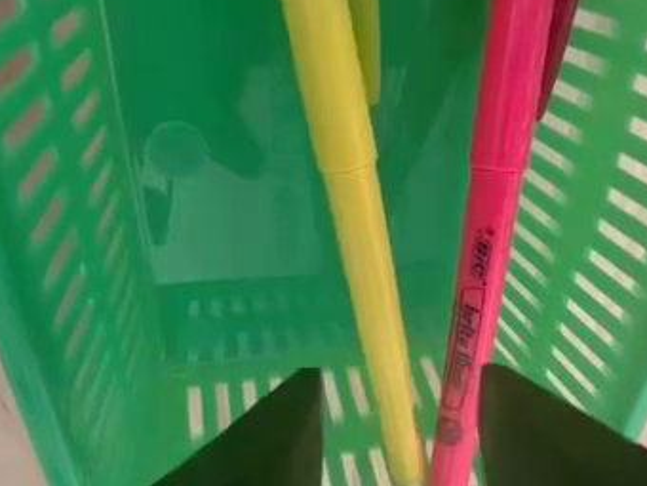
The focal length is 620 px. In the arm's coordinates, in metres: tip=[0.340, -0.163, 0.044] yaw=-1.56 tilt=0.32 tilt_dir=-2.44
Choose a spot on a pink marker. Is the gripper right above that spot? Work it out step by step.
Pink marker: pixel (526, 33)
Going straight down, the gripper lands at: (340, 236)
Offset right in the picture ≈ 0.022 m
Offset up in the picture ≈ 0.055 m
Picture right, in the arm's axes = (cos(yaw), sin(yaw)) = (cos(-1.56), sin(-1.56)) = (0.011, -1.000)
Picture up, in the arm's axes = (-sin(yaw), cos(yaw)) = (1.000, 0.011)
Move = offset right · picture right + offset up · picture up = 0.022 · (0.011, -1.000) + 0.055 · (1.000, 0.011) = (0.055, -0.021) m
Target = tip + move = (0.340, -0.163) + (0.055, -0.021) = (0.395, -0.184) m
Length of the move = √(0.055² + (-0.021)²) = 0.059 m
Lined up (within 0.02 m)? 0.059 ≥ 0.02, so no
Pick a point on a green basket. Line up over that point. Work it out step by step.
Green basket: pixel (90, 56)
Going straight down, the gripper lands at: (340, 236)
Offset right in the picture ≈ -0.047 m
Offset up in the picture ≈ 0.050 m
Picture right, in the arm's axes = (cos(yaw), sin(yaw)) = (cos(-1.56), sin(-1.56)) = (0.011, -1.000)
Picture up, in the arm's axes = (-sin(yaw), cos(yaw)) = (1.000, 0.011)
Move = offset right · picture right + offset up · picture up = -0.047 · (0.011, -1.000) + 0.050 · (1.000, 0.011) = (0.049, 0.048) m
Target = tip + move = (0.340, -0.163) + (0.049, 0.048) = (0.389, -0.115) m
Length of the move = √(0.049² + 0.048²) = 0.069 m
Lined up before moving (within 0.02 m)? 0.069 ≥ 0.02, so no
